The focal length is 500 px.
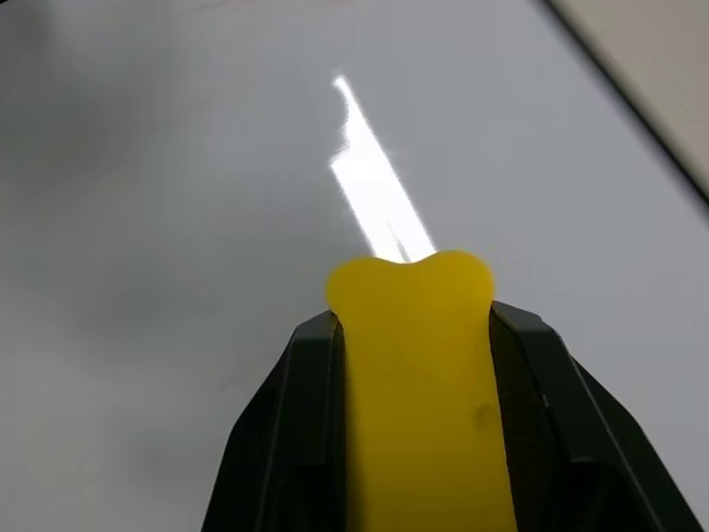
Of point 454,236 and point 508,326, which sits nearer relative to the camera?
point 508,326

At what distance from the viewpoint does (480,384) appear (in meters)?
0.084

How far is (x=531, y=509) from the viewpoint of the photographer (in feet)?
0.220

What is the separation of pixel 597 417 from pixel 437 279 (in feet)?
0.121

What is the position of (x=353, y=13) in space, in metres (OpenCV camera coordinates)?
(0.000, -0.069, 0.138)

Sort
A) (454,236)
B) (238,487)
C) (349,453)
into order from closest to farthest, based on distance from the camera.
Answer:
(238,487)
(349,453)
(454,236)

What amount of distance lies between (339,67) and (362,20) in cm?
1.6

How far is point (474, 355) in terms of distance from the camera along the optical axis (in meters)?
0.086

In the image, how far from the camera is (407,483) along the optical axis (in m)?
0.077

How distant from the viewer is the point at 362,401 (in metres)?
0.083

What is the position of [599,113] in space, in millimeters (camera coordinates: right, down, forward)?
(64, -40, 129)

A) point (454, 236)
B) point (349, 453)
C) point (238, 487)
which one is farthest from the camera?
point (454, 236)

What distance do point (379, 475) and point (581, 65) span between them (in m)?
0.118

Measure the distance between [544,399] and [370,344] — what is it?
0.031 m

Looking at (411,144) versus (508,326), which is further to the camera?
(411,144)

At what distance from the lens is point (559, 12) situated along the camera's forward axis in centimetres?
13.8

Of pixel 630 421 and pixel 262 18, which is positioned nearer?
pixel 630 421

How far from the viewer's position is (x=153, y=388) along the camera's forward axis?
0.370ft

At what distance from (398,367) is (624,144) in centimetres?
8.9

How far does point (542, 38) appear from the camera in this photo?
0.443 ft

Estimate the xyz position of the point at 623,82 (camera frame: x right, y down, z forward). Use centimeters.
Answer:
(7.2, -4.9, 13.1)

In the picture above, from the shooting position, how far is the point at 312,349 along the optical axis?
78 millimetres
